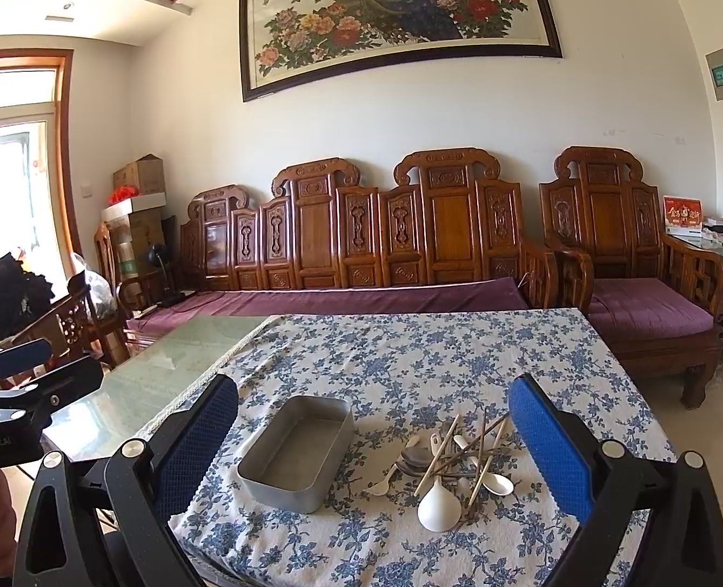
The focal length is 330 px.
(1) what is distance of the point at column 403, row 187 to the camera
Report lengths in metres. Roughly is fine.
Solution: 1.6 metres
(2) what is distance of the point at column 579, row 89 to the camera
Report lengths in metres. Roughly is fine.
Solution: 1.2 metres
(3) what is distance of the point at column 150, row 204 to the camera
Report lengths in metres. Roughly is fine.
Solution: 1.8 metres
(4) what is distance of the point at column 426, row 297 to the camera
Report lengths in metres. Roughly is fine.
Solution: 1.4 metres
